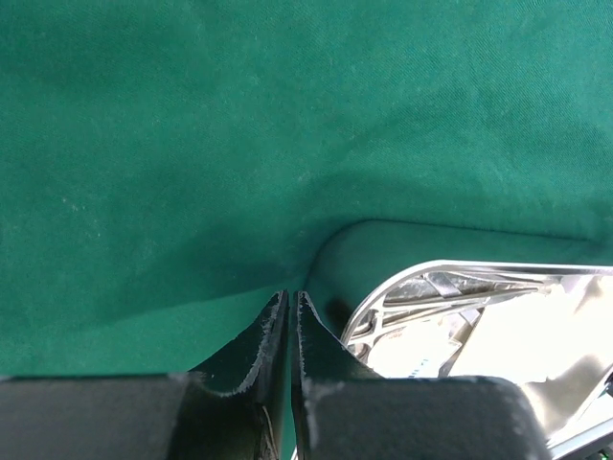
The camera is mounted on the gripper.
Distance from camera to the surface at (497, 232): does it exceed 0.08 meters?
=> yes
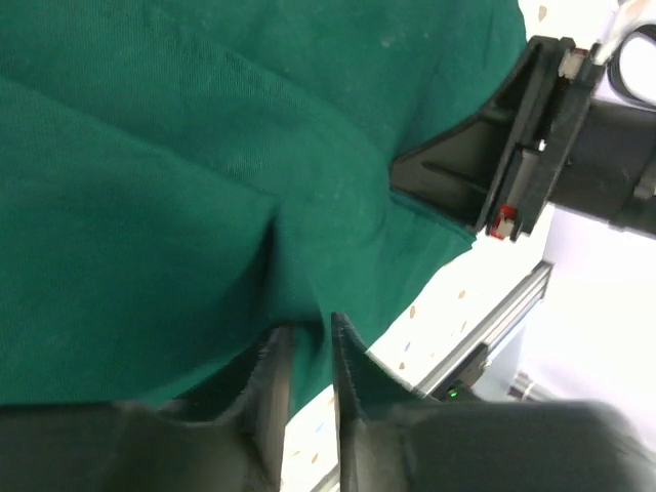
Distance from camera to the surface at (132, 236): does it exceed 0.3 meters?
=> no
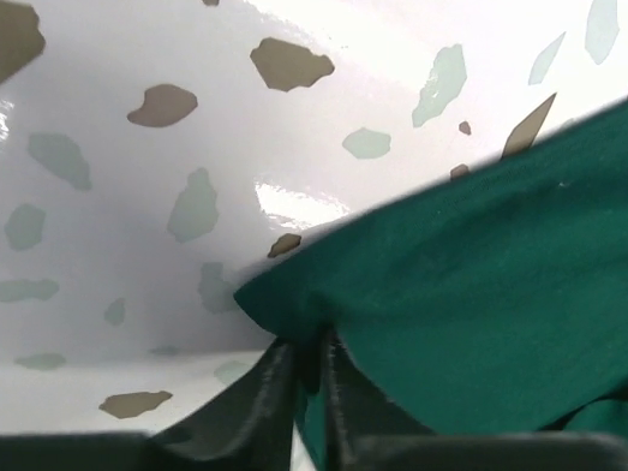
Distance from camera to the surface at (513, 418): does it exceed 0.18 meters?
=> yes
